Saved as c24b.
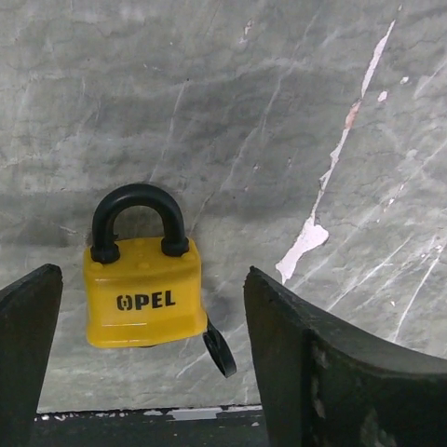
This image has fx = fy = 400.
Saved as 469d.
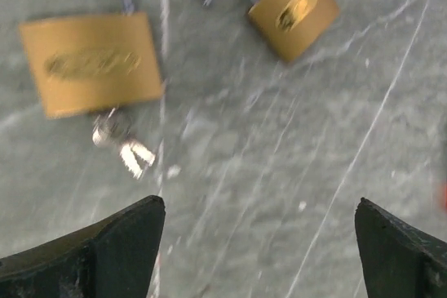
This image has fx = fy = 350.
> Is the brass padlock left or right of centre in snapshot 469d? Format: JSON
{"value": "right"}
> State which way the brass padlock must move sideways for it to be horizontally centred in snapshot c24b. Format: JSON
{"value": "right"}
